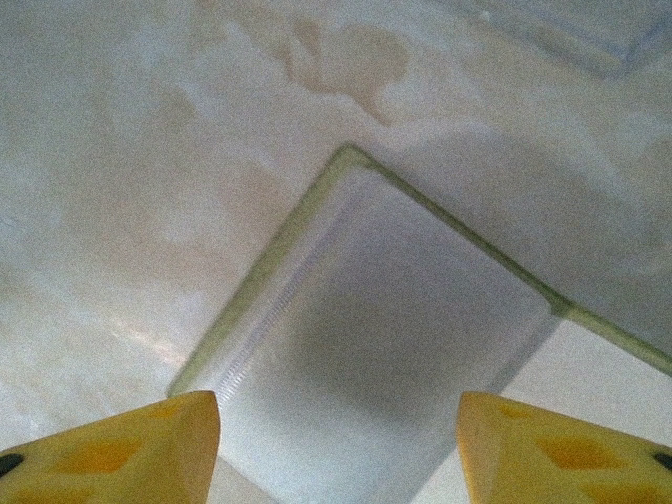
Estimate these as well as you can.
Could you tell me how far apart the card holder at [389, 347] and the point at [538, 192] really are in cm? 6.9 centimetres
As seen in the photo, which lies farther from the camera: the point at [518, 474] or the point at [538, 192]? the point at [538, 192]
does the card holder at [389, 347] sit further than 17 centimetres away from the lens no
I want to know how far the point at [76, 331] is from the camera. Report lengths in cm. 14.3 centimetres
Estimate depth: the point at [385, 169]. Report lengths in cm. 13.3 centimetres
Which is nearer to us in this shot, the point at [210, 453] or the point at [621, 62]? the point at [210, 453]
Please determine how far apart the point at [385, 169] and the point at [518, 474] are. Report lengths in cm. 9.4 centimetres
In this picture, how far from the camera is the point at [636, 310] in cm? 13.0 centimetres
